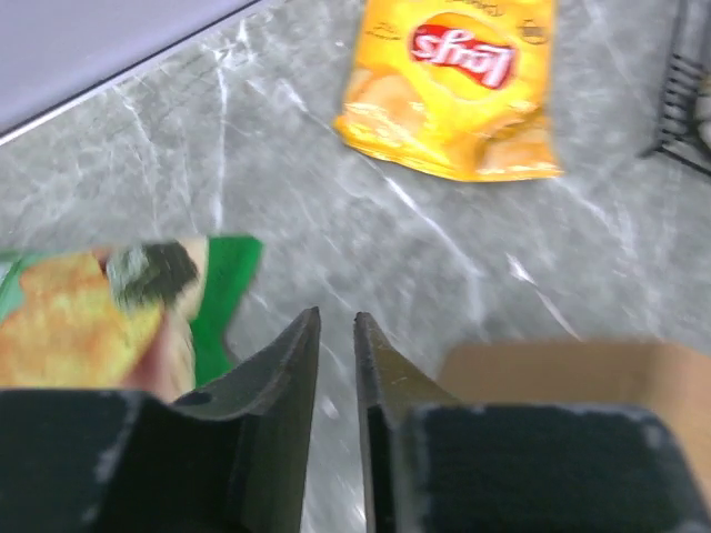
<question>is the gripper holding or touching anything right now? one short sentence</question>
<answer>No, the fingers have nothing between them and don't appear to be touching anything.</answer>
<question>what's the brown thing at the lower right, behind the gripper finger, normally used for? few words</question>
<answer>Looks like a cardboard box, for storing or shipping things</answer>
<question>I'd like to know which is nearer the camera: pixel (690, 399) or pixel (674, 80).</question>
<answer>Should be pixel (690, 399).</answer>
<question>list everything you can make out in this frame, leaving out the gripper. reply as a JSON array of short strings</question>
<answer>["yellow Lay's chip bag", "green-edged package with food pictures", "brown box-like object", "black wire basket or rack, partly in view", "pale grey-lilac flat surface at top left", "grey marbled surface"]</answer>
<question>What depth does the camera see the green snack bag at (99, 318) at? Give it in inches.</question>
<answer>7.7 inches from the camera.</answer>
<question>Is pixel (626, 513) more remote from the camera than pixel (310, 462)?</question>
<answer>No</answer>
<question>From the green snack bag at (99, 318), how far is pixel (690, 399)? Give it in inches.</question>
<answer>Straight line: 9.1 inches.</answer>
